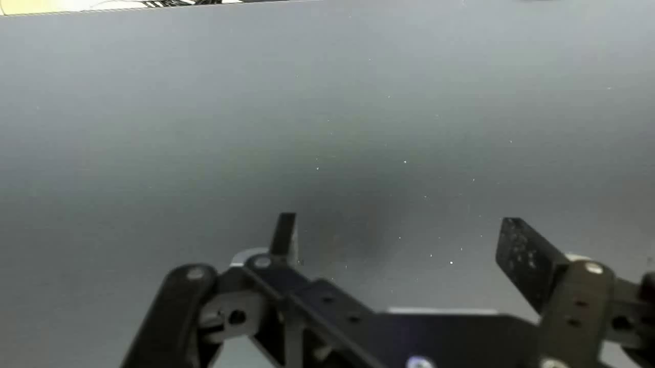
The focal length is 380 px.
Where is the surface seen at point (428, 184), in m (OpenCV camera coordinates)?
(0.139, -0.002, 0.530)

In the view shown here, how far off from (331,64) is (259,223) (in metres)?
0.244

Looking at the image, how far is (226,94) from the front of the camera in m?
0.494

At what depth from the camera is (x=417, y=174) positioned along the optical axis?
1.724 ft

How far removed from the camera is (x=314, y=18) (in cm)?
46.6

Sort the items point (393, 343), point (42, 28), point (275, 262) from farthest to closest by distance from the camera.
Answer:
point (42, 28) → point (275, 262) → point (393, 343)

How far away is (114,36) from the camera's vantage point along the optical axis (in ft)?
1.547

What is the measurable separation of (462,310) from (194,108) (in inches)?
19.74

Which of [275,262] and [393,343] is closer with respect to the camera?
[393,343]

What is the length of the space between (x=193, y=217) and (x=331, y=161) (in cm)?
21.7

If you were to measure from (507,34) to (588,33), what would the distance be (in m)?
0.101

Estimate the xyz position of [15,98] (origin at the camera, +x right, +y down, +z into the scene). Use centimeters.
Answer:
(-41.2, -11.5, 49.4)

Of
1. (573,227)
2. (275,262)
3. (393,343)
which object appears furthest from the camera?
(573,227)

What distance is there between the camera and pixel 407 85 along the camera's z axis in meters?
0.490

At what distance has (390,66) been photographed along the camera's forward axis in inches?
19.02

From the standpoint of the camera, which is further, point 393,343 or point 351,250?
point 351,250

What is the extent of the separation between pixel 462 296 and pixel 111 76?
590 mm

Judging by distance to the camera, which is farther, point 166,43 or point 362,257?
point 362,257

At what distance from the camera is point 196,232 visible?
55.3 centimetres

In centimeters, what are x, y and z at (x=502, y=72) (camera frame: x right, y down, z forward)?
(22.3, -14.7, 48.5)

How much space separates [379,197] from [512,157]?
0.191 metres

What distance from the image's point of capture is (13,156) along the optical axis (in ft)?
1.700

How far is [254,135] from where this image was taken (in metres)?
0.510
